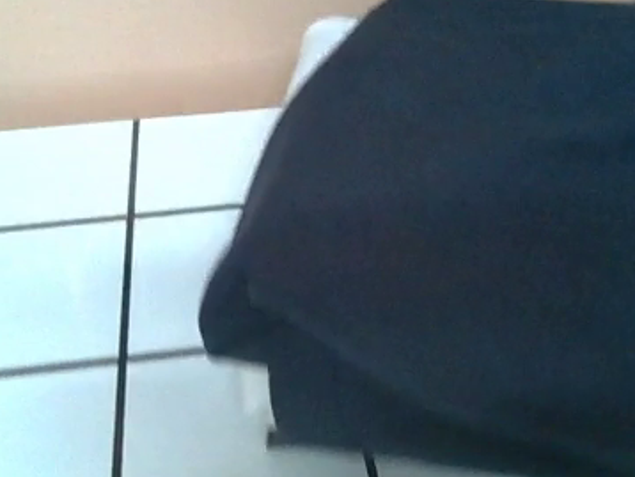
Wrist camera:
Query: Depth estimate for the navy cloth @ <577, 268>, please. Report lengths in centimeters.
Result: About 21 centimetres.
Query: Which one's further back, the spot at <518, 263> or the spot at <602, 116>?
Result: The spot at <602, 116>.
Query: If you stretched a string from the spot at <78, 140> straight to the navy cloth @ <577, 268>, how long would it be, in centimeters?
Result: About 33 centimetres.
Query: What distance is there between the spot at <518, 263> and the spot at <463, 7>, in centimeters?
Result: About 18 centimetres.
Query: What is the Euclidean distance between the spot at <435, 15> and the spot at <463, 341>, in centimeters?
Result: About 19 centimetres.
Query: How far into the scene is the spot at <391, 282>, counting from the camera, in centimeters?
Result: About 20 centimetres.
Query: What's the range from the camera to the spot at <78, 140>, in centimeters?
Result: About 44 centimetres.
